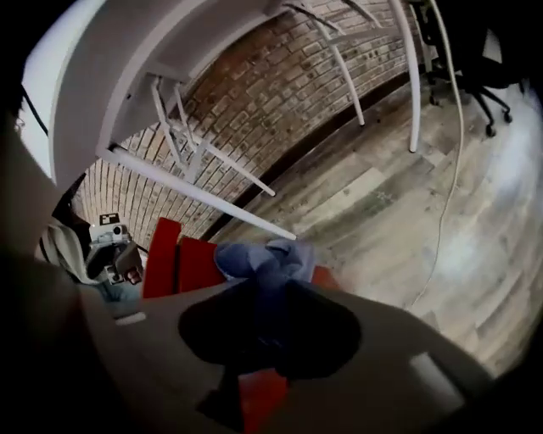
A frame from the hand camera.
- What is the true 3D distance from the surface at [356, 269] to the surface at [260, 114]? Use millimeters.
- Straight line: 842 millimetres.
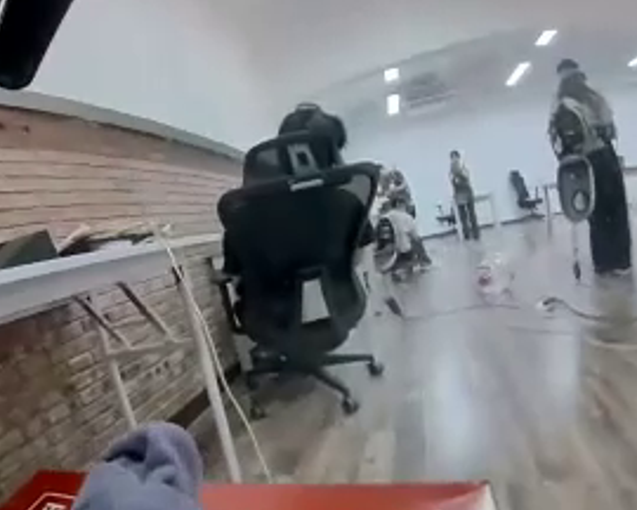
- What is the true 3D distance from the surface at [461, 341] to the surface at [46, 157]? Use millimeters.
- Straight line: 2131 millimetres.
